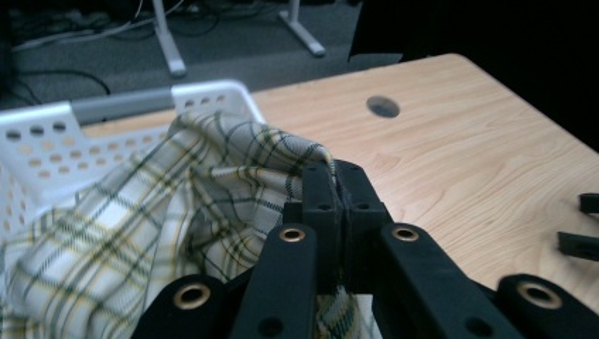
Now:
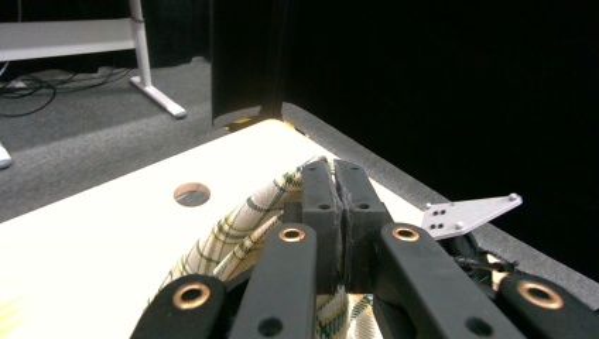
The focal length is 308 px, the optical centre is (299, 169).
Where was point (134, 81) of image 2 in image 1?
[282, 15]
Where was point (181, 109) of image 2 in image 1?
[321, 48]
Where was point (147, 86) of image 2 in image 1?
[293, 22]
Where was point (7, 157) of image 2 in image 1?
[183, 68]
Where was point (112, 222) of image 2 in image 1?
[318, 114]
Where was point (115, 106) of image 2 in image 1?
[263, 37]
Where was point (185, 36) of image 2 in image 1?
out of view
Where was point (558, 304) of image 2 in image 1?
on the gripper
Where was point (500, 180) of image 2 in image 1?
out of view
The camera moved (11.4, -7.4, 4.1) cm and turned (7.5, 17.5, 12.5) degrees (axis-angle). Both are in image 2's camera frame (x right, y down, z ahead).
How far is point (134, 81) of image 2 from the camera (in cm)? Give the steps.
In image 1: (282, 15)
Lens distortion: small
With the camera's turn undone = (282, 15) rotated by (-7.5, -17.5, -12.5) degrees = (157, 70)
Shift in x = 157 − 134 = 23 px
Pixels from centre = 157 − 299 = -142 px
Depth = (focal length × move right − pixels from centre × move ahead) ÷ shift = (308 × 11.4 − (-142) × 4.1) ÷ 23 = (3511.2 − (-582.2)) ÷ 23 = 4093.4 ÷ 23 = 178.0 cm
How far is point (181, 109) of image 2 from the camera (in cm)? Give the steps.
In image 1: (321, 48)
Lens distortion: small
With the camera's turn undone = (321, 48) rotated by (-7.5, -17.5, -12.5) degrees = (205, 97)
Shift in x = 205 − 181 = 24 px
Pixels from centre = 205 − 299 = -94 px
Depth = (focal length × move right − pixels from centre × move ahead) ÷ shift = (308 × 11.4 − (-94) × 4.1) ÷ 24 = (3511.2 − (-385.4)) ÷ 24 = 3896.6 ÷ 24 = 162.4 cm
